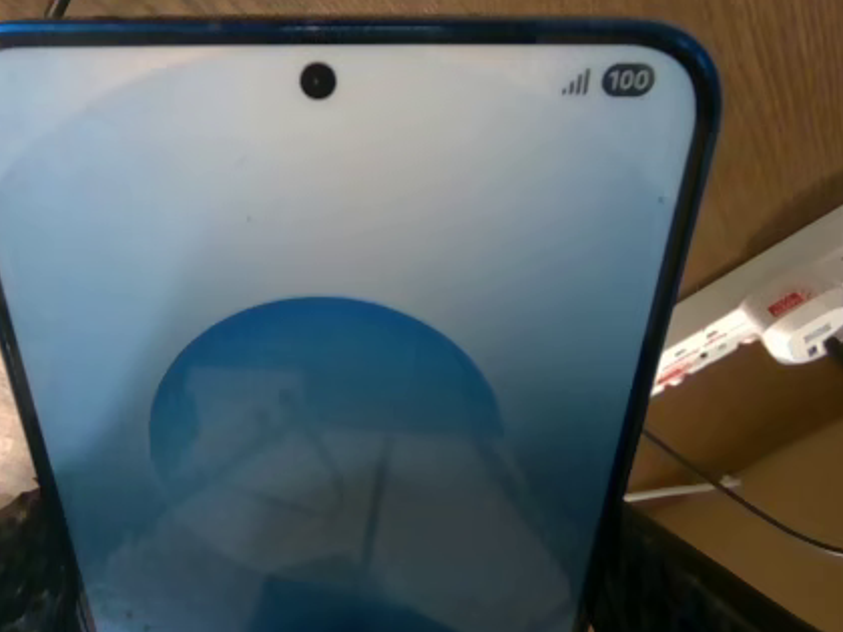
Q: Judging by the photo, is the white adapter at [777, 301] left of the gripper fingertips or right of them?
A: Right.
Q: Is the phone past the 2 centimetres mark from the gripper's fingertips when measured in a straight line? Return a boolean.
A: True
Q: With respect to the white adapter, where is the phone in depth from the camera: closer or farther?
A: Closer.
